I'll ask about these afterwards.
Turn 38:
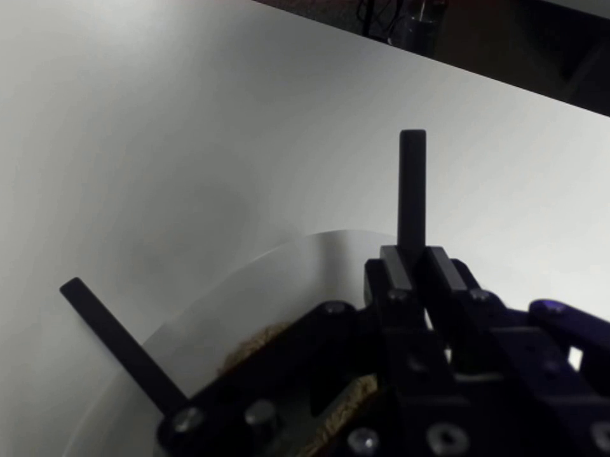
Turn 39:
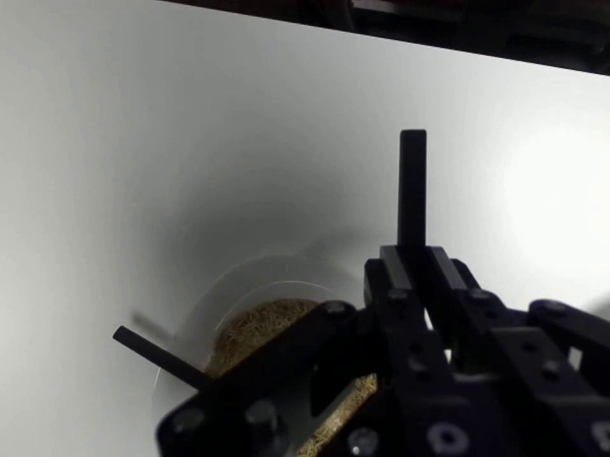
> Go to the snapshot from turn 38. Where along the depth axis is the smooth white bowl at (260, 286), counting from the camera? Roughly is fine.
Around 21 cm.
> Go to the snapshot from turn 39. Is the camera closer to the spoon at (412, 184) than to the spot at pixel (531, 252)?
yes
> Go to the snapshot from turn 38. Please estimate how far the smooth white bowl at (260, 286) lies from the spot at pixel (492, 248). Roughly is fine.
That's roughly 14 cm.
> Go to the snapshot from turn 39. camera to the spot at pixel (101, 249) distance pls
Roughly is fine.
39 cm.
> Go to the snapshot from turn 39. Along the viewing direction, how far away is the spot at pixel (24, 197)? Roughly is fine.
That's 40 cm.
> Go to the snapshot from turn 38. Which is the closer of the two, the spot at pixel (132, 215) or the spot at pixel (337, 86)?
The spot at pixel (132, 215) sits closer.
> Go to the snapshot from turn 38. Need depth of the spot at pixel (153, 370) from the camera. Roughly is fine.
It's 18 cm away.
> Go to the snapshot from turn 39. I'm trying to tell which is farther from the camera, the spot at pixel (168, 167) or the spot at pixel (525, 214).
The spot at pixel (168, 167) sits farther back.
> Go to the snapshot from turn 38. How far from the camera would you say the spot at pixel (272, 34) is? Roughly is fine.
The spot at pixel (272, 34) sits about 34 cm away.
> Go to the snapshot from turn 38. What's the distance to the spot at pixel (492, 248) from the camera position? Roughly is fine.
Around 25 cm.
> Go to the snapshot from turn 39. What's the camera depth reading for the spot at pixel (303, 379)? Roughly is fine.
About 10 cm from the camera.
